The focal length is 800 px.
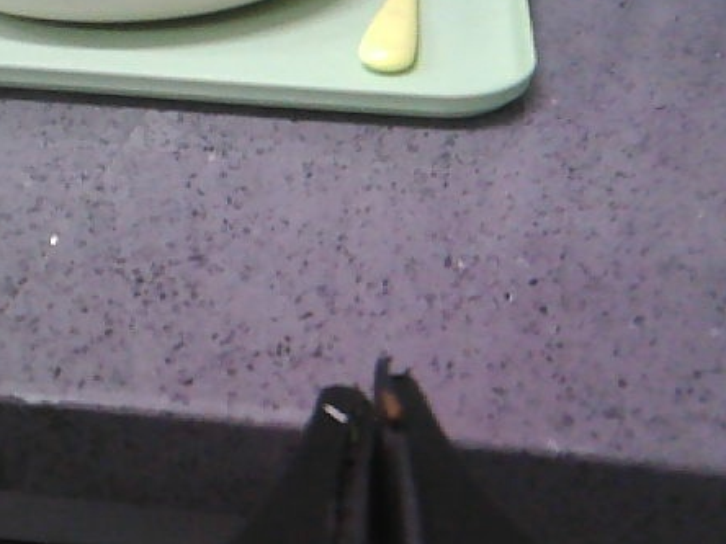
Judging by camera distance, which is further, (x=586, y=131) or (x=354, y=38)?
(x=354, y=38)

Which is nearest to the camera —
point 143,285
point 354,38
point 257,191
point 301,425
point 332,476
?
point 332,476

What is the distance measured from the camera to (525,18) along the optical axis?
1.068 feet

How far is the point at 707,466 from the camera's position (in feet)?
0.566

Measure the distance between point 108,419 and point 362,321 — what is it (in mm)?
64

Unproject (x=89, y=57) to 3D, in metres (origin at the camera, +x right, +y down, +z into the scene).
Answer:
(-0.108, -0.085, 0.315)

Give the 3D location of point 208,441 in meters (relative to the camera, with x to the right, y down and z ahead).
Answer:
(-0.035, 0.038, 0.183)

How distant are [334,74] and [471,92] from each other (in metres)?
0.062

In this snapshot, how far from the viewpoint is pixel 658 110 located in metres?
0.293

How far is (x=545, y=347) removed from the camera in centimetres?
19.9

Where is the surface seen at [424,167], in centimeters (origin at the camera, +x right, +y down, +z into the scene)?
(2.0, -3.4, 26.1)

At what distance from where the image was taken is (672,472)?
17.3cm

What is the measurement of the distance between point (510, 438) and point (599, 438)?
0.019m

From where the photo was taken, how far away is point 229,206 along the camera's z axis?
0.242 metres

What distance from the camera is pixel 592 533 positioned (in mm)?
185

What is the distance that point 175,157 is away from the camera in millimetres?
262

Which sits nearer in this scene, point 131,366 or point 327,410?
point 327,410

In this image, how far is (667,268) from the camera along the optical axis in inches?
8.78

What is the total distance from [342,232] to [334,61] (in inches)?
4.40

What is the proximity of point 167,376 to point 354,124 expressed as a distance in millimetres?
128

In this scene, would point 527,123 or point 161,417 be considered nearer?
point 161,417

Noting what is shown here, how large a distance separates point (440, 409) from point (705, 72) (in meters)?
0.210

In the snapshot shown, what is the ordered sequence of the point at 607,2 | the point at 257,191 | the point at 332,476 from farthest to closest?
the point at 607,2
the point at 257,191
the point at 332,476
